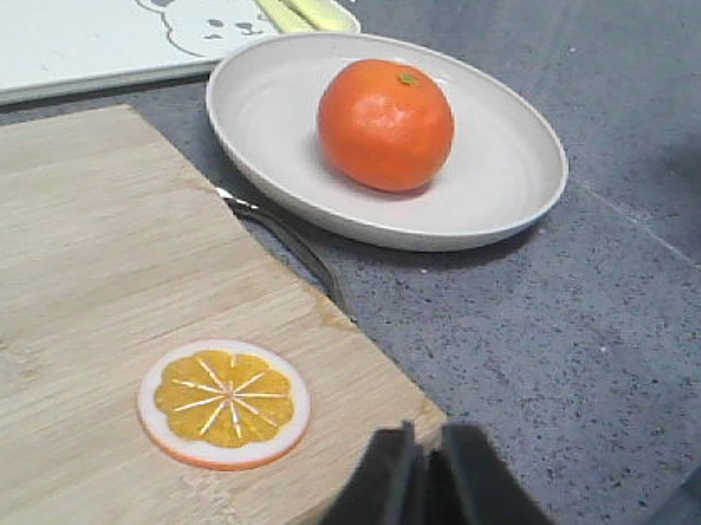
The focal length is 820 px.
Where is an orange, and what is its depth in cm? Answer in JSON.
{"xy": [384, 118], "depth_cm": 40.3}
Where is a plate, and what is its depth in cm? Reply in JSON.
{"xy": [503, 175], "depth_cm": 47.7}
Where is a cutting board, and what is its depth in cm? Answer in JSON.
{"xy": [61, 250], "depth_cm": 32.7}
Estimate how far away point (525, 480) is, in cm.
31.6
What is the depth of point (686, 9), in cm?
79.7
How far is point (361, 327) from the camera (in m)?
0.357
